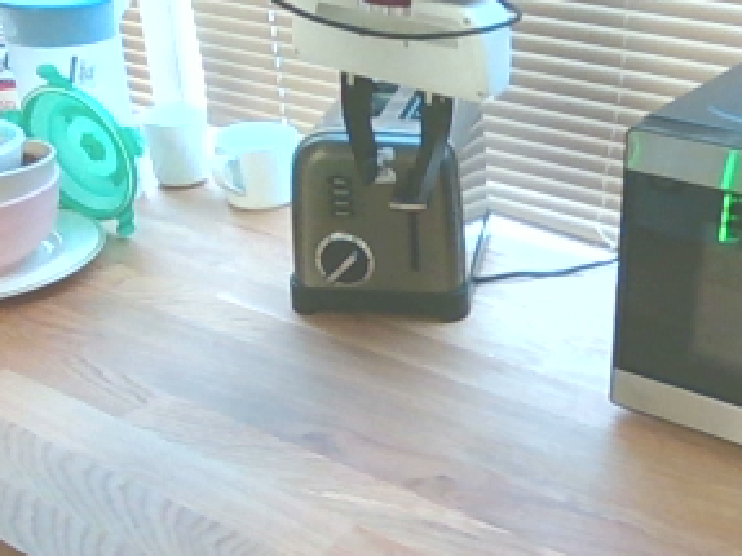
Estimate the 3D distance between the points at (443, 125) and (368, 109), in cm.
7.7
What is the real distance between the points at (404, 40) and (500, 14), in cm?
8.3
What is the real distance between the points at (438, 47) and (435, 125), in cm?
6.5
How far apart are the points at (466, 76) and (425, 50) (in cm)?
4.1
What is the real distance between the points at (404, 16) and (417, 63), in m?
0.036
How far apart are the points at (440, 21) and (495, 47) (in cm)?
4.9
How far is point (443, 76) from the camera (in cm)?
80.3
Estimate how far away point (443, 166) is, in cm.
86.9
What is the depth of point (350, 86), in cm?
86.5
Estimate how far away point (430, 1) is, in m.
0.769
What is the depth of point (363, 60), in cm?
83.7
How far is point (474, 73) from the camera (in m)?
0.786
